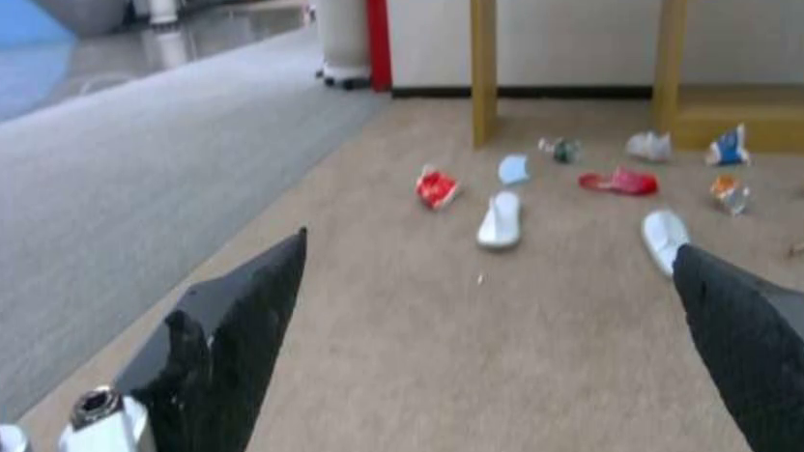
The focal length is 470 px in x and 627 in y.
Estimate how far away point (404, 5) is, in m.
2.217
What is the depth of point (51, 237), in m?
1.367
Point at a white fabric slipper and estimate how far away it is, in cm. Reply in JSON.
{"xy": [499, 232], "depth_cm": 114.1}
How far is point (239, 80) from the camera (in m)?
3.055
